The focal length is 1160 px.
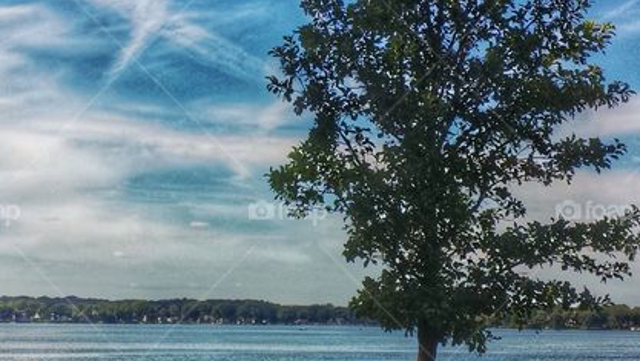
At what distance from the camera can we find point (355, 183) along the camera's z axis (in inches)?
703

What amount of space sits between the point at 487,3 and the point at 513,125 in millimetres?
1939

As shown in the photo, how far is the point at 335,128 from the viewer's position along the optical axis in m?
18.4

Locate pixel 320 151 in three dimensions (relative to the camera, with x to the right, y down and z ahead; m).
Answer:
(0.00, -0.46, 18.27)

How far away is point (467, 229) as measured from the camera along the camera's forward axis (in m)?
18.0

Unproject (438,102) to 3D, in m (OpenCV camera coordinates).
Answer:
(1.76, -1.17, 17.45)

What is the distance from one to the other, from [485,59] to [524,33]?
95cm

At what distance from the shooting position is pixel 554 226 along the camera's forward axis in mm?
18025

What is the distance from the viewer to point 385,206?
17600 millimetres

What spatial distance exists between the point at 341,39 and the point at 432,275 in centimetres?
391

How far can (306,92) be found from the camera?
60.5ft

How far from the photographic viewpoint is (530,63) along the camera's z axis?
17.9 meters

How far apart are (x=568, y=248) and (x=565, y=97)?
2.31m

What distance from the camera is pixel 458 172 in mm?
18156

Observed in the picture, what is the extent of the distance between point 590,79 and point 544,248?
2.69 m

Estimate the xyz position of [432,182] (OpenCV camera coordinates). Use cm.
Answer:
(166, 2, 1743)

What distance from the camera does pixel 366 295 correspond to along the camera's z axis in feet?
58.3

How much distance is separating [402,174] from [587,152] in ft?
10.1
